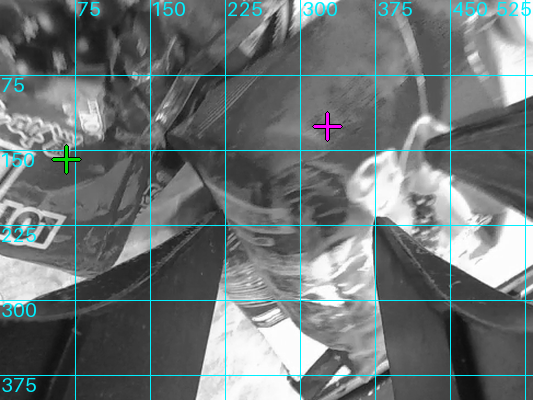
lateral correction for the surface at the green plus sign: left
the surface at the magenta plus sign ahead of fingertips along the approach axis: 2.4 cm
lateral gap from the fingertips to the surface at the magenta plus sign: 1.0 cm to the right
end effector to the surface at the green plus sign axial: 1.0 cm
